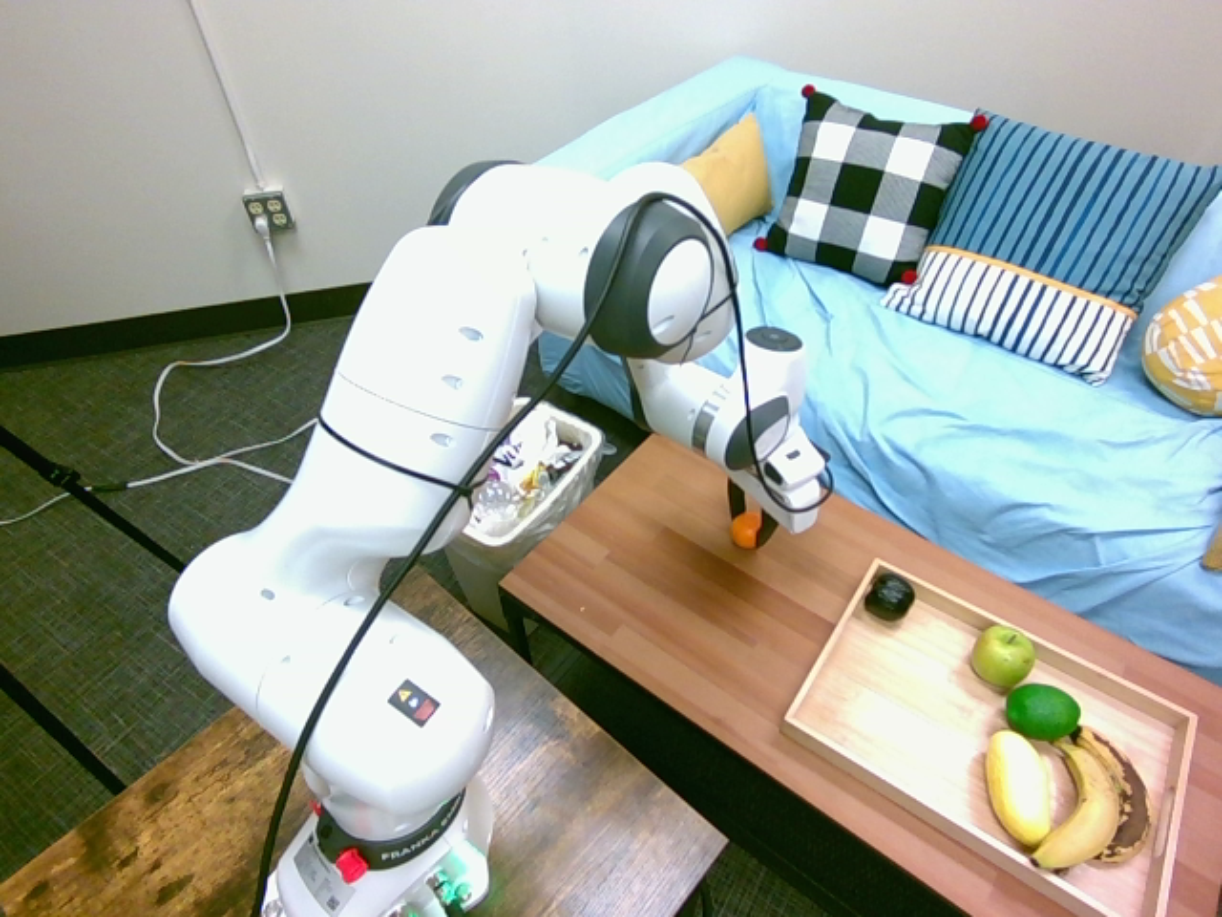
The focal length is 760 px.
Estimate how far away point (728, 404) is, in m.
0.85
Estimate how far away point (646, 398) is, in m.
0.89
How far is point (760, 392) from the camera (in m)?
0.85
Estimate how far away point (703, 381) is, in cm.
87.7
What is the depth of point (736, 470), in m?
1.05
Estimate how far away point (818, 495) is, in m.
0.96
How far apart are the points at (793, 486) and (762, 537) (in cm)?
15.3
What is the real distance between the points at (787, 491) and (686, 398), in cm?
18.9
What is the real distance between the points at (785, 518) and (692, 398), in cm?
23.0
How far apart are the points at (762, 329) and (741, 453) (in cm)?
15.8
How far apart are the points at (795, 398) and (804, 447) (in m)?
0.08
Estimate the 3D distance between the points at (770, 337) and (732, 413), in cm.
11.1
